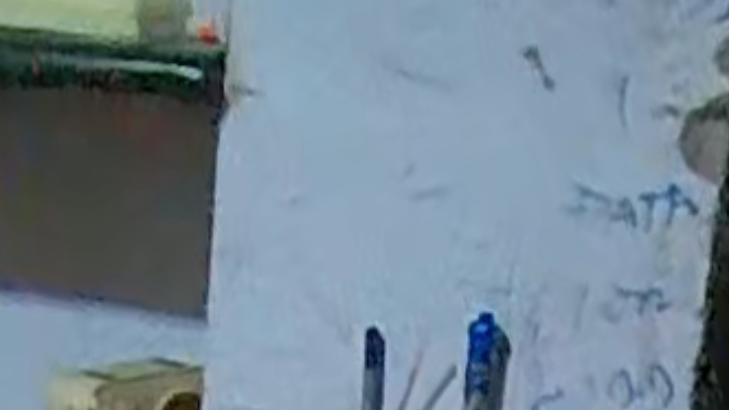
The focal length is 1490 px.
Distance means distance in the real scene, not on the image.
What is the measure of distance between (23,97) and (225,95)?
21.2cm

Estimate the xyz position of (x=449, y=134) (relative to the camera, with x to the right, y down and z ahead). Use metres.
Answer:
(0.057, -0.047, 1.016)

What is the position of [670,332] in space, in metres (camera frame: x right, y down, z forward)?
(0.209, 0.087, 1.016)

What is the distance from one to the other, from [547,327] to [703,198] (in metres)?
0.14

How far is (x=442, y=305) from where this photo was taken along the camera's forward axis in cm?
99.8

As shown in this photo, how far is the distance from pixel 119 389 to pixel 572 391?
12.76 inches

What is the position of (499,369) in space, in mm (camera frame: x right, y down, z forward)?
(91, 111, 1002)

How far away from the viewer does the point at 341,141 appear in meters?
1.00

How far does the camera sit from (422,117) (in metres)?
1.00

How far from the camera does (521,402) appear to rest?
1000 mm

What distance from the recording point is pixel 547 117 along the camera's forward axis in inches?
41.81

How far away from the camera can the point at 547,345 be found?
3.325 ft

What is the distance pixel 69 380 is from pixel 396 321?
23.7cm

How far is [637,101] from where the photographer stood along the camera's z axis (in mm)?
1048

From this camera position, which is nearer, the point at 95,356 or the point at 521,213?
the point at 521,213

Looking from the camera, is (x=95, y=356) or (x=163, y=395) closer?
(x=163, y=395)

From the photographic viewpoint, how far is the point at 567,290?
101.6cm

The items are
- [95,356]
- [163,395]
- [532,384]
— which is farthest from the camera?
[95,356]

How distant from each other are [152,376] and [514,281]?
0.28 meters

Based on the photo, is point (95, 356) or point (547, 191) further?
point (95, 356)

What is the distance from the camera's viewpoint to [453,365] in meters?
1.00

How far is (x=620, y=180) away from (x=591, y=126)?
49 mm

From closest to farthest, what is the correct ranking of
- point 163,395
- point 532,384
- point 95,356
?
point 532,384 < point 163,395 < point 95,356
